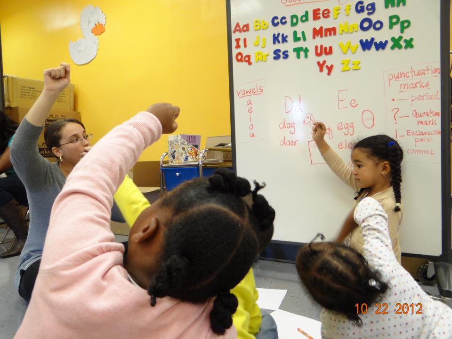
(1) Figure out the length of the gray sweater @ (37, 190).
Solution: 0.75m or so.
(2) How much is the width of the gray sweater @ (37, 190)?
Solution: Something like 0.39m.
